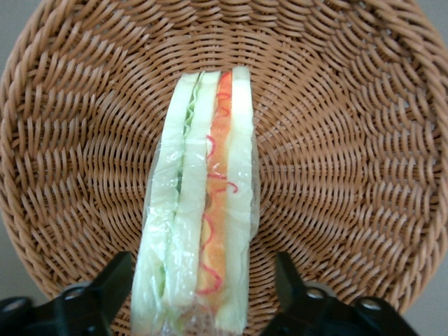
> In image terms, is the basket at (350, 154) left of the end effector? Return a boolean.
false
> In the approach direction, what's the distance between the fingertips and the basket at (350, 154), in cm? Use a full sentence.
Only counting the approach direction, the basket at (350, 154) is forward of the fingertip plane by 4.9 cm.
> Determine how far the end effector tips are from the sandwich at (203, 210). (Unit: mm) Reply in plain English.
Straight-line range from the fingertips to the sandwich at (203, 210): 54 mm.
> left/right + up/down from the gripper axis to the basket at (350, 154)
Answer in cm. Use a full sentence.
The in-plane displacement from the gripper axis to the basket at (350, 154) amounts to 10.6 cm right and 5.8 cm up.
